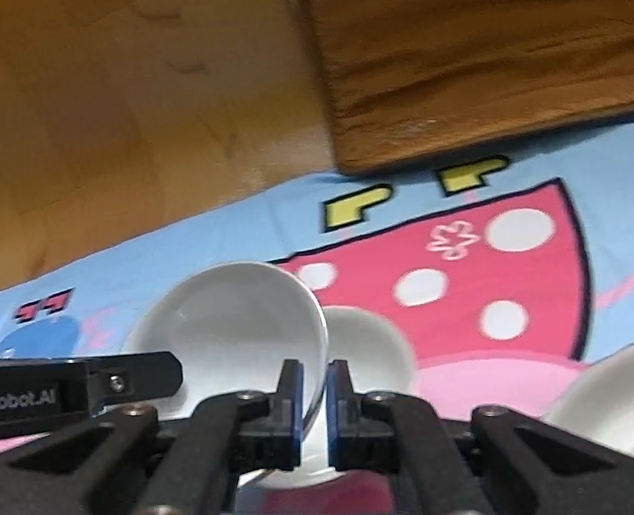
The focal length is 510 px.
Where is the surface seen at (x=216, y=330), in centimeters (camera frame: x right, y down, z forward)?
(-3.6, 2.6, 18.2)

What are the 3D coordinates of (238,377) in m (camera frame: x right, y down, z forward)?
(-0.028, 0.043, 0.181)

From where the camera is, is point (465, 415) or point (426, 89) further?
point (426, 89)

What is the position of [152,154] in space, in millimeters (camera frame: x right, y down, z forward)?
(-162, -101, 484)

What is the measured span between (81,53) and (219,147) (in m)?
0.163

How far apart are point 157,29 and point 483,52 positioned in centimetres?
28.7

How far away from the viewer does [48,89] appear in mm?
431

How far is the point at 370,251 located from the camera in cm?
33.0

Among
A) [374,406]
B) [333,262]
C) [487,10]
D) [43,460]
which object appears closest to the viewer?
[43,460]

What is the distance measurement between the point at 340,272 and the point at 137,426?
24.7 cm

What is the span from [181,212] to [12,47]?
23.8 centimetres

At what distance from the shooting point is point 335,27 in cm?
40.2

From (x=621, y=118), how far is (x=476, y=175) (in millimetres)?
126

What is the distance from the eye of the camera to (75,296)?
425 millimetres

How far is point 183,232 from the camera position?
1.447ft

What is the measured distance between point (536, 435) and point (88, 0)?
18.17 inches

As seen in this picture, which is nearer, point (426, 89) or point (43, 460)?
point (43, 460)

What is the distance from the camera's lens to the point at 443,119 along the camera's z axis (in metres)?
0.402

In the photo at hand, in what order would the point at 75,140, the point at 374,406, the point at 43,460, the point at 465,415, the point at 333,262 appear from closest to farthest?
the point at 43,460 < the point at 374,406 < the point at 465,415 < the point at 333,262 < the point at 75,140

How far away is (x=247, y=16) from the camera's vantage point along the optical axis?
0.408 meters

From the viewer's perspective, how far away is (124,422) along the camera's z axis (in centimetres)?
8.5

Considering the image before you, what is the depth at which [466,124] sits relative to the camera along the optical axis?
15.00 inches

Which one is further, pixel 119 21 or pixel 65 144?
pixel 65 144
